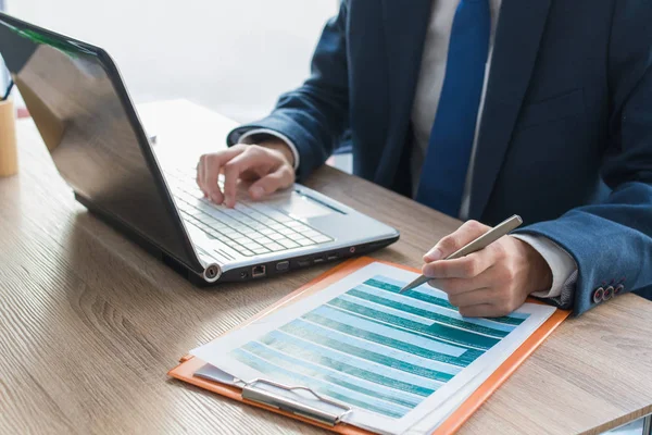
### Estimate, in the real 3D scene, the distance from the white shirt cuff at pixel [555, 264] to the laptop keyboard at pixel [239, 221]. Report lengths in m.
The direct distance between the white shirt cuff at pixel [555, 264] and the laptop keyboard at pixel [239, 221] works out to 0.339 m.

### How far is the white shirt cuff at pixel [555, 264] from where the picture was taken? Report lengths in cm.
The white shirt cuff at pixel [555, 264] lies at roughly 114.3 cm from the camera.

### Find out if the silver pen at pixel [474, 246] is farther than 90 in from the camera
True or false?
false

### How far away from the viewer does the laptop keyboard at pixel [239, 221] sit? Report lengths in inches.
Measured from the camera, the laptop keyboard at pixel [239, 221] is 50.6 in away.

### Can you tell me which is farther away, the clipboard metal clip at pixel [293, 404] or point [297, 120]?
Of the two, the clipboard metal clip at pixel [293, 404] and point [297, 120], the farther is point [297, 120].

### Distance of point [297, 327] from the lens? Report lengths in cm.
Point [297, 327] has a depth from the camera of 108.5 cm.

